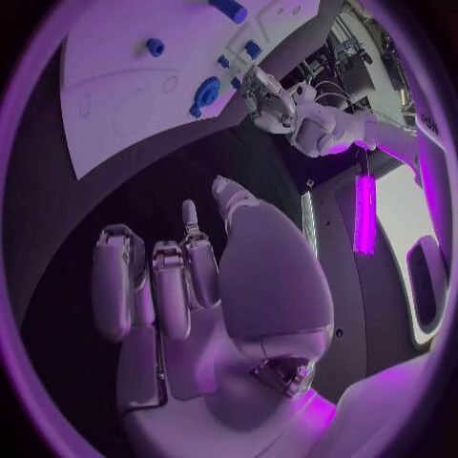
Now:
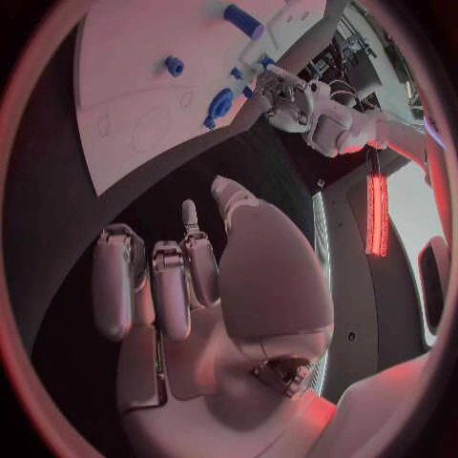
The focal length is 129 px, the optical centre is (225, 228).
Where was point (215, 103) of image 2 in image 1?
[201, 91]
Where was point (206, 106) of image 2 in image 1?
[192, 93]
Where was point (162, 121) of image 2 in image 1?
[145, 105]
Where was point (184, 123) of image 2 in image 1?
[169, 109]
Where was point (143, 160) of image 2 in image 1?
[125, 144]
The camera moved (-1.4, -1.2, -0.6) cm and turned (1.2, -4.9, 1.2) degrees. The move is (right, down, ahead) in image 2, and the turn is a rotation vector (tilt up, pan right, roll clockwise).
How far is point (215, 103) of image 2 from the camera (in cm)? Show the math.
Same point in image 1: (201, 91)
Lens distortion: too large to triangulate
Depth ≈ 19.9 cm
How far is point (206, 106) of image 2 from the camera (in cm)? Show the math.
Same point in image 1: (192, 93)
Lens distortion: too large to triangulate
Depth ≈ 20.0 cm
